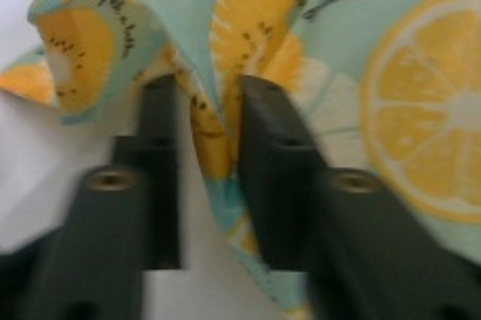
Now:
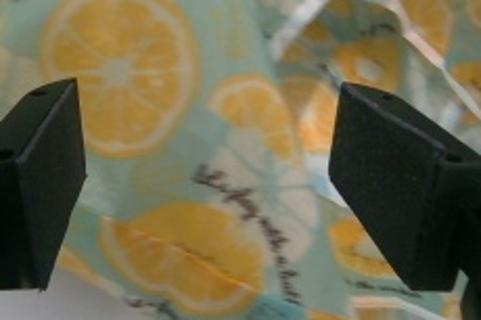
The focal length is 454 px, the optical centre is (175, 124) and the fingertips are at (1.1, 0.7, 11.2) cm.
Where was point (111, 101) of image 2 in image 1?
[454, 146]
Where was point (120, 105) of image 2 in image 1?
[468, 153]
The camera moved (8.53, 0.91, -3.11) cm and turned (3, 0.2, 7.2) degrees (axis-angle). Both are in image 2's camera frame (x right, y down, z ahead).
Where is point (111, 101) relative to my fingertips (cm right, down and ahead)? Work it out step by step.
Same point in image 1: (454, 146)
Lens distortion: small
Without the rotation = (454, 146) rotated by (-3, -0.2, -7.2) degrees = (454, 135)
Shift in x = 454 - 111 = 343 px
Pixels from centre = 454 - 175 = 279 px
Depth = (focal length * move right - pixels from centre * move ahead) / shift = (454 * 8.53 - 279 * (-3.11)) / 343 = (3872.62 - (-867.69)) / 343 = 4740.31 / 343 = 13.8 cm
Right of the camera = (x - centre x) * depth / focal length = (111 - 175) * 13.8 / 454 = -1.9 cm
Down from the camera = (y - centre y) * depth / focal length = (101 - 124) * 13.8 / 454 = -0.7 cm
From the fingertips = (right, down, depth) - fingertips = (-1.9, -0.7, 13.8) - (1.1, 0.7, 11.2) = (-3.0, -1.4, 2.6) cm
Between the fingers? no
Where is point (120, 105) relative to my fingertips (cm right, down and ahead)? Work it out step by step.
Same point in image 1: (468, 153)
Lens distortion: small
Without the rotation = (468, 153) rotated by (-3, -0.2, -7.2) degrees = (469, 140)
Shift in x = 469 - 120 = 349 px
Pixels from centre = 469 - 175 = 294 px
Depth = (focal length * move right - pixels from centre * move ahead) / shift = (454 * 8.53 - 294 * (-3.11)) / 349 = (3872.62 - (-914.34)) / 349 = 4786.96 / 349 = 13.7 cm
Right of the camera = (x - centre x) * depth / focal length = (120 - 175) * 13.7 / 454 = -1.7 cm
Down from the camera = (y - centre y) * depth / focal length = (105 - 124) * 13.7 / 454 = -0.6 cm
From the fingertips = (right, down, depth) - fingertips = (-1.7, -0.6, 13.7) - (1.1, 0.7, 11.2) = (-2.8, -1.3, 2.5) cm
Between the fingers? no
